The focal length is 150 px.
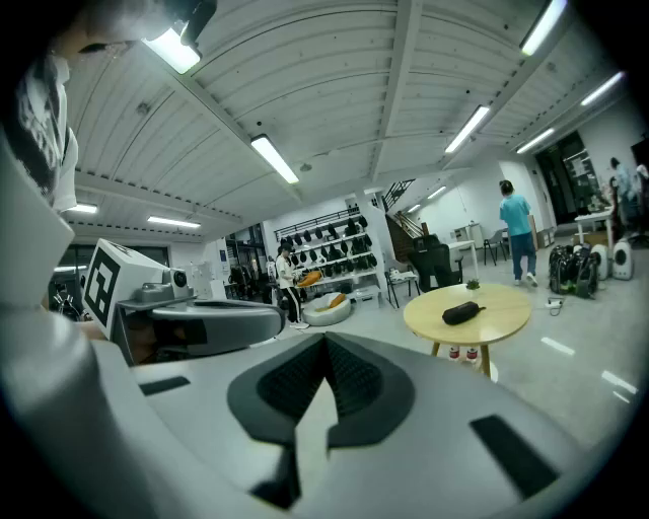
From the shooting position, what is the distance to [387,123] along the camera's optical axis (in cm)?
163.2

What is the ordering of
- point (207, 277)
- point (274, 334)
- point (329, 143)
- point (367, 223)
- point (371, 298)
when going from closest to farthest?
point (274, 334) < point (329, 143) < point (371, 298) < point (367, 223) < point (207, 277)

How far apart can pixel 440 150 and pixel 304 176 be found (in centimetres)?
318.6

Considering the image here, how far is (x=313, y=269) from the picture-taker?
130.65 inches

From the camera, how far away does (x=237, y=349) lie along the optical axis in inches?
3.85

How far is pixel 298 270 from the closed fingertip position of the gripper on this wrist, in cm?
321.1

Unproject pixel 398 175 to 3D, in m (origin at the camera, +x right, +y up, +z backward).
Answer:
(1.882, 2.037, -3.411)

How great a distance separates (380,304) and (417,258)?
138.2 cm

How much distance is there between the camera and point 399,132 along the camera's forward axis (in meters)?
2.022

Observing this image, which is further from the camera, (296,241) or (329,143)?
(296,241)

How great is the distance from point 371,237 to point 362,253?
415 mm

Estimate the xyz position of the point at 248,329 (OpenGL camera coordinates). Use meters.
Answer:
(-0.057, -0.056, -0.103)

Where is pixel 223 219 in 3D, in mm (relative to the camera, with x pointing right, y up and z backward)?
(-2568, 935, -3460)

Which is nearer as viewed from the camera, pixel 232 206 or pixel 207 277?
pixel 232 206

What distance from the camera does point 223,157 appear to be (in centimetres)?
176.2

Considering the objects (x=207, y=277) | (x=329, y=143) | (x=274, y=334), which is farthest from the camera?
(x=207, y=277)

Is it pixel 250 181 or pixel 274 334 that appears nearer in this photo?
pixel 274 334

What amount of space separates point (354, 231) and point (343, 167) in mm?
1384

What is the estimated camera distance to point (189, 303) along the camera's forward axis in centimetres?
12.8

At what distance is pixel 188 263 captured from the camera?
148.38 inches

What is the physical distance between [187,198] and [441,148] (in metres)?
5.459

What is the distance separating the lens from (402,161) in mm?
3015

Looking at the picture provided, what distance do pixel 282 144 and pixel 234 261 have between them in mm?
5133

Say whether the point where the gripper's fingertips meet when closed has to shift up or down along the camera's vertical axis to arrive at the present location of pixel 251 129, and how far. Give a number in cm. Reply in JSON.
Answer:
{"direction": "up", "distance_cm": 163.4}

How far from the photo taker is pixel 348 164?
287.6cm

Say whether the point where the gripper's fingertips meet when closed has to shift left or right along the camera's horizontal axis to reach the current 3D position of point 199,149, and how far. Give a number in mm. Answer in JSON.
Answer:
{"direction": "left", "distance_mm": 1625}

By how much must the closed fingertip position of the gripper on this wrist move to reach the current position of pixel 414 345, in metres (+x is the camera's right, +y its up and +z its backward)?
(0.957, -0.888, -1.234)
